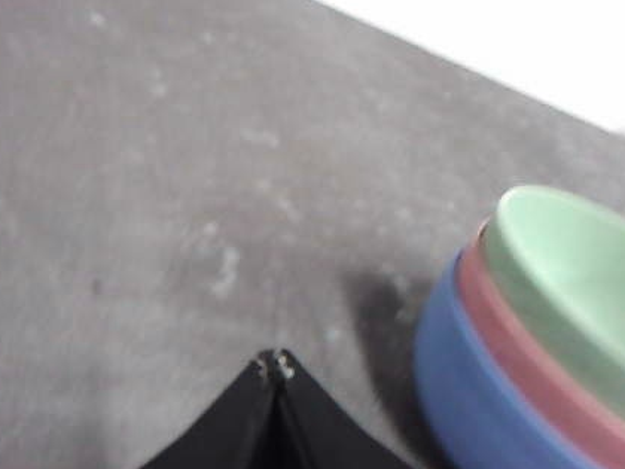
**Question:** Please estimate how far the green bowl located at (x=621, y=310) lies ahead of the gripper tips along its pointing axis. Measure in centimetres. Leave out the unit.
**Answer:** 21.7

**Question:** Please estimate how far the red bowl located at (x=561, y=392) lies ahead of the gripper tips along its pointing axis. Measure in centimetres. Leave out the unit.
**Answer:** 10.3

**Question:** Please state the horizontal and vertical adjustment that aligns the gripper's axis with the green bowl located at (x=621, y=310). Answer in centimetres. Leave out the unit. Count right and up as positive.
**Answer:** 18.8, -9.5

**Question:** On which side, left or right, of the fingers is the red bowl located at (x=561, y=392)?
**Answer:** right

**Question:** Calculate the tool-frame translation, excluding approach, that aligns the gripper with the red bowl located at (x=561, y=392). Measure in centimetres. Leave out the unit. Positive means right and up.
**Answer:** 10.8, -7.2

